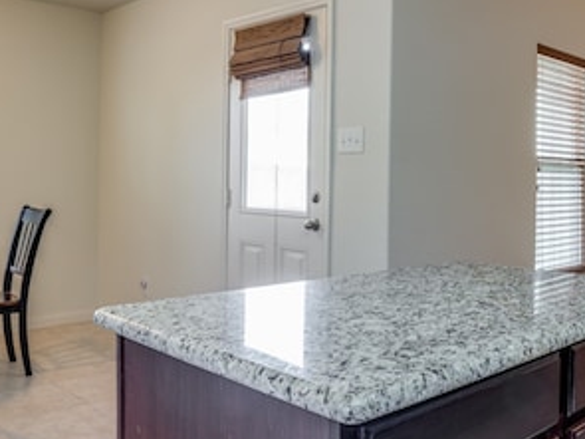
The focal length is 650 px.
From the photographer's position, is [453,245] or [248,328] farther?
[453,245]

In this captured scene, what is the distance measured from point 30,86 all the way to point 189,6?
1451mm

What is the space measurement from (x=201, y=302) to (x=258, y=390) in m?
0.47

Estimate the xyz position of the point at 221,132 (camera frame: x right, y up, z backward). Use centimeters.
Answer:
(-45, 56, -412)

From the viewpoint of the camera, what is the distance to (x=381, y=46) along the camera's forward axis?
10.3 feet

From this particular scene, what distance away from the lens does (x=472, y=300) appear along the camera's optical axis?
4.85 feet

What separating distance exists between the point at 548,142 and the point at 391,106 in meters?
1.77

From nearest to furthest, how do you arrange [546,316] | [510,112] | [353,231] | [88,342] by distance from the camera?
1. [546,316]
2. [353,231]
3. [510,112]
4. [88,342]

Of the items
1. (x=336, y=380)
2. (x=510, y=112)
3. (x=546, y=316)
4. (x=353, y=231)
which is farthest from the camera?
(x=510, y=112)

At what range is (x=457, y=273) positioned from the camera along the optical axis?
1926mm

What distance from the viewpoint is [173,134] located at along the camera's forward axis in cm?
454

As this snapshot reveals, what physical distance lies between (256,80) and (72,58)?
2.04m

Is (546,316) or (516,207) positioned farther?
(516,207)

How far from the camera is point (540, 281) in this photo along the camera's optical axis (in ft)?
5.84

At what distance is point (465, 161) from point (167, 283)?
2.24 metres

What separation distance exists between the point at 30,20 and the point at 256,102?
2165mm

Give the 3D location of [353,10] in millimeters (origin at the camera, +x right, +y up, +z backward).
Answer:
(313, 1057, -3251)

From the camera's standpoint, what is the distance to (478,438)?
3.54ft

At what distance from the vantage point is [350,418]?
32.9 inches

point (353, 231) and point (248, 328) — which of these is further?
point (353, 231)

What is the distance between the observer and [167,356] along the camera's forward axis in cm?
119

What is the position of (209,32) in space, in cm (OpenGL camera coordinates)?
(-54, 121, -421)

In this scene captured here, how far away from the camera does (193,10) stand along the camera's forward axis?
433cm
